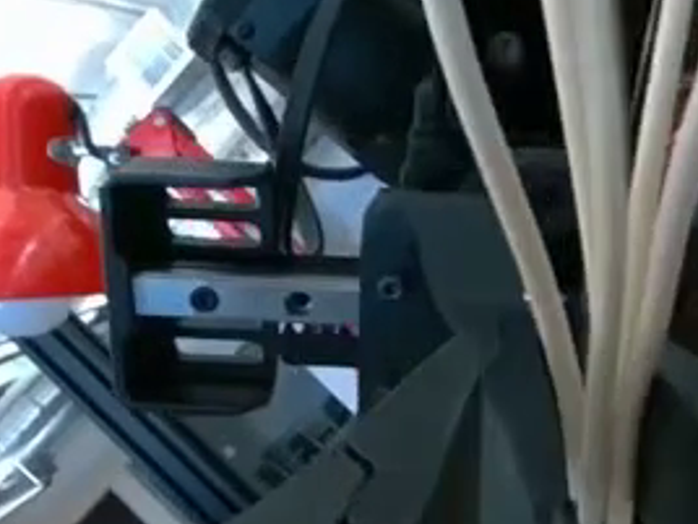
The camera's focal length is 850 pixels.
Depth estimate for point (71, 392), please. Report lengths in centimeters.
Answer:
62.8
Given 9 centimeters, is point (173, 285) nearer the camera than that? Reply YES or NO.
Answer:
NO
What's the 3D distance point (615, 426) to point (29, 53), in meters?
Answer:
3.999
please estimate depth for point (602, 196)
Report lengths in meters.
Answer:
0.088
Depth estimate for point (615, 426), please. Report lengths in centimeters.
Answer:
9.4
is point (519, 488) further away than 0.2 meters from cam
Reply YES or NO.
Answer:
NO
